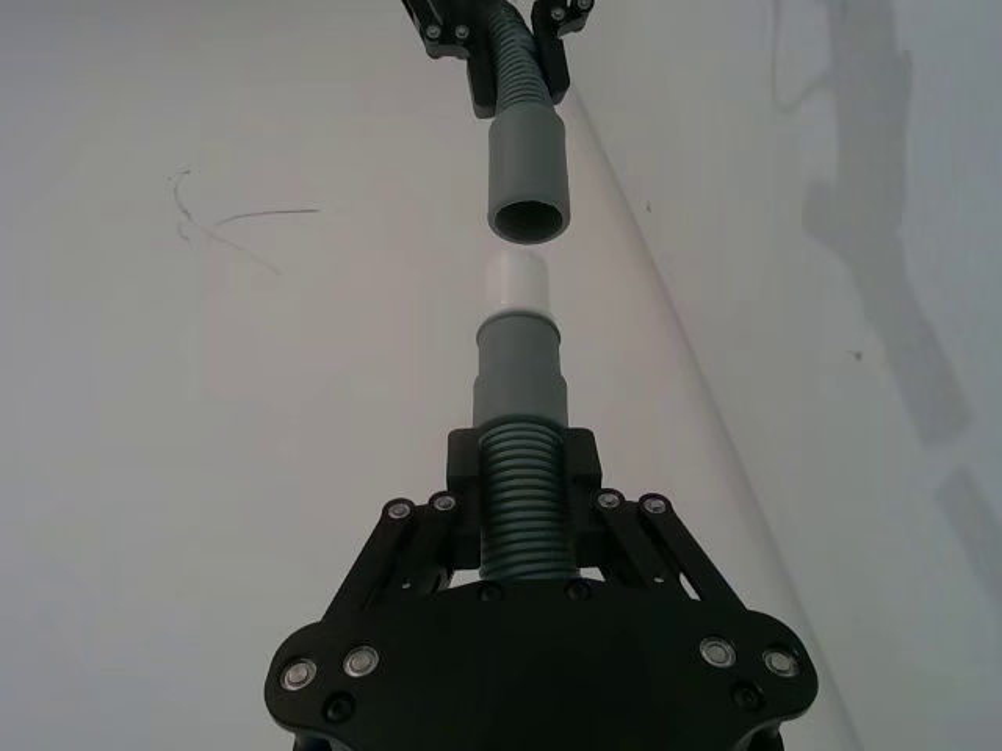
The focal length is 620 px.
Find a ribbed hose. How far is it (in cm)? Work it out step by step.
Position in the image: (526, 546)
Endpoints: (486, 500), (562, 500)
Size in pixels = 562 - 486 = 76 px
Real size ≈ 1.9 cm
Distance = focal length · real size / size in pixels = 620 · 1.9 / 76 = 15.5 cm
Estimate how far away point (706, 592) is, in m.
0.123
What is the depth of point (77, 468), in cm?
45.4
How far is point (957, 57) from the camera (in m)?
0.229
